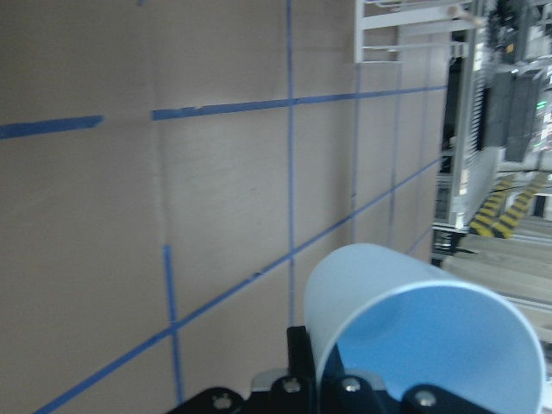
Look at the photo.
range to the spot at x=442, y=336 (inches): 7.0
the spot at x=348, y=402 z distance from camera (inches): 4.2
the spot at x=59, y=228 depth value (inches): 13.1
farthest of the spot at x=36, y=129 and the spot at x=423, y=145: spot at x=423, y=145
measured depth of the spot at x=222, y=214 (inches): 19.7
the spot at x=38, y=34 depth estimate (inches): 11.8
